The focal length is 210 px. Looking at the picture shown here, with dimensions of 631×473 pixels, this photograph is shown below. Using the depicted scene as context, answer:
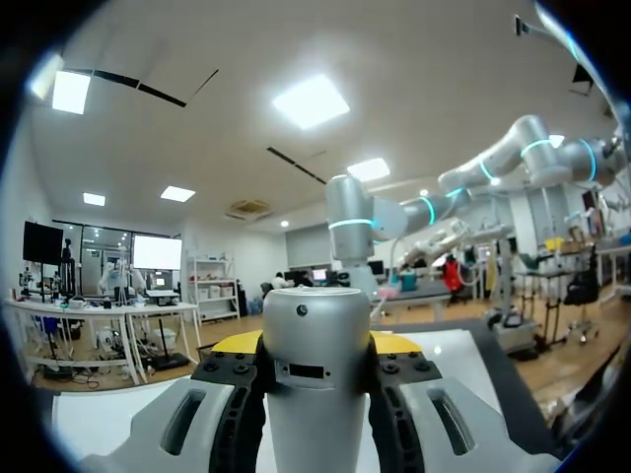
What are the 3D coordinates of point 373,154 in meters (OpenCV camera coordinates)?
(0.787, -1.335, 2.847)

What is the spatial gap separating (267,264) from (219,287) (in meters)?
1.860

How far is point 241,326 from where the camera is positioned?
383.2 cm

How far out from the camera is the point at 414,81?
1.425 meters

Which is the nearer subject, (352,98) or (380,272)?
(352,98)

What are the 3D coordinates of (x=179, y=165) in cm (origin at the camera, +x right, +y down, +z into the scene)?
(-203.1, -113.9, 237.1)

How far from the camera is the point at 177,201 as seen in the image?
3.516 meters

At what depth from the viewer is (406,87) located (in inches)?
59.94

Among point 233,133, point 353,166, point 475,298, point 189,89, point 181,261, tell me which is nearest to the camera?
point 189,89

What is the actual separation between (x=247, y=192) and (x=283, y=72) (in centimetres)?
266.5

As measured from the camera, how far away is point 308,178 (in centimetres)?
351.5

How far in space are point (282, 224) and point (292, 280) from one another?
169.3 cm

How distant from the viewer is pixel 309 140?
2436mm

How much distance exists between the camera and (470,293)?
12.714 feet

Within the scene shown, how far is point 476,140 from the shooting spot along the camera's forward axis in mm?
2208

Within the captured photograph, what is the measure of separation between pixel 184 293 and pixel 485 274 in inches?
277.94

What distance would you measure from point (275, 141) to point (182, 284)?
13.085ft

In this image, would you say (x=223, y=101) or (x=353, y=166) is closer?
(x=223, y=101)

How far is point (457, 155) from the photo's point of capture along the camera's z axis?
2.710 meters

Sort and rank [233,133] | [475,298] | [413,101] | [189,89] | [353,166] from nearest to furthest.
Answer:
[189,89] → [413,101] → [233,133] → [353,166] → [475,298]

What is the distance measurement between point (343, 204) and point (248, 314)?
543.9cm

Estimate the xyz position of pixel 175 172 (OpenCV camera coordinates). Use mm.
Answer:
(-2243, -1094, 2523)
